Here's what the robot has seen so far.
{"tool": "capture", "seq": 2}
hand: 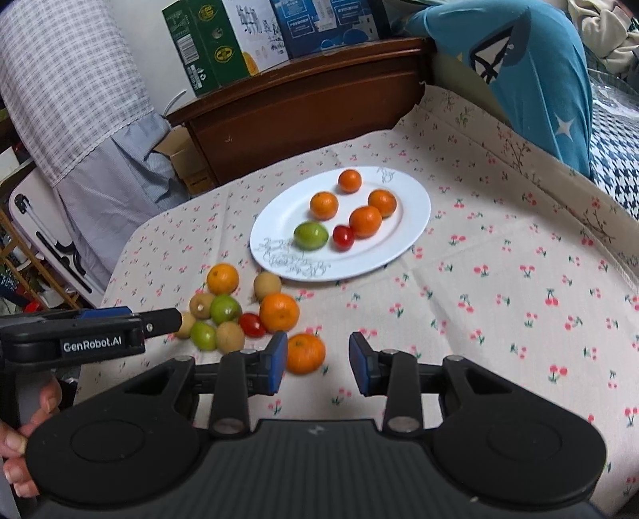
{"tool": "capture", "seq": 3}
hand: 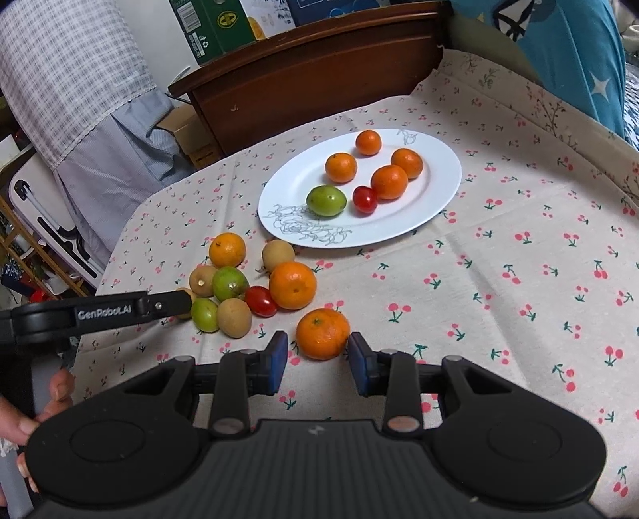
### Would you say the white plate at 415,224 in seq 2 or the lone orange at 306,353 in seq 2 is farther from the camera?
the white plate

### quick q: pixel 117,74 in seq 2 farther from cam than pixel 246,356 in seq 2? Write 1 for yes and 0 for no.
1

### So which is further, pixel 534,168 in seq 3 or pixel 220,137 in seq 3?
pixel 220,137 in seq 3

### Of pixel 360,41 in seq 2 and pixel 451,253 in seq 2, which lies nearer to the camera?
pixel 451,253 in seq 2

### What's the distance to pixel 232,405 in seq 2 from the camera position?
around 64 mm

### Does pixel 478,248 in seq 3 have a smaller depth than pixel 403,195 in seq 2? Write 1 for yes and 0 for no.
1

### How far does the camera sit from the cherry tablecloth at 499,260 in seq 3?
around 178 mm

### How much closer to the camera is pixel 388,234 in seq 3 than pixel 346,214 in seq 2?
122 mm

